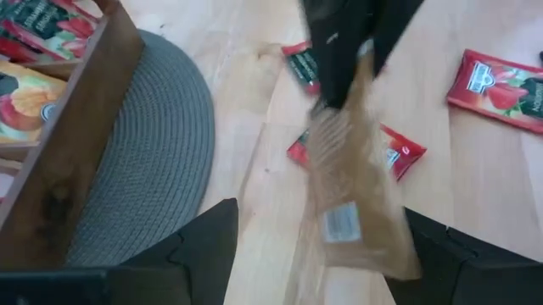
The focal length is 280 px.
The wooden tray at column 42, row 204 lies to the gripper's left.
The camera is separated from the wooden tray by 168 mm.
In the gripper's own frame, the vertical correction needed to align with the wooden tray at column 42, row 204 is 31 mm down.
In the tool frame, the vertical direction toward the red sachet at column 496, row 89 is up.
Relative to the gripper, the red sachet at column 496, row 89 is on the right.
